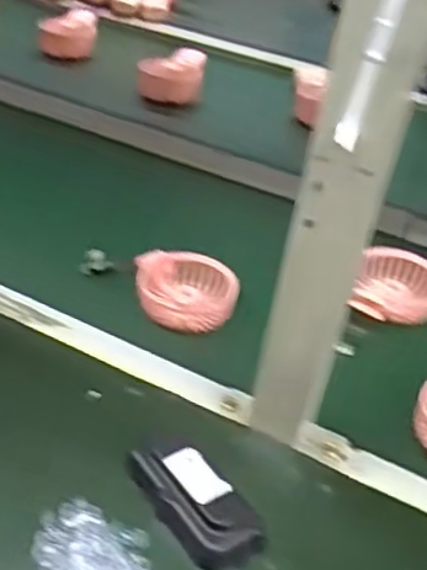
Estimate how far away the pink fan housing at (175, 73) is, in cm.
116.9
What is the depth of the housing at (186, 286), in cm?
71.7
